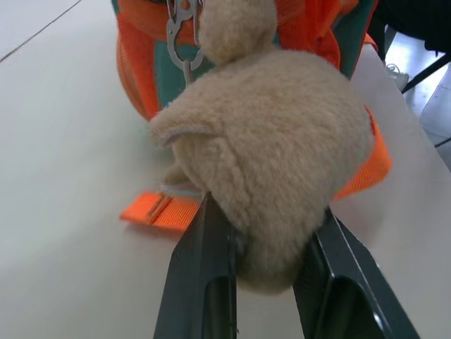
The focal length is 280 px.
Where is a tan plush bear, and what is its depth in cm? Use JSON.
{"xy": [272, 163], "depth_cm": 6.3}
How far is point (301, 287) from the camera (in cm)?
7.2
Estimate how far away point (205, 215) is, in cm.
6.7
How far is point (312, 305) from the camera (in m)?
0.066
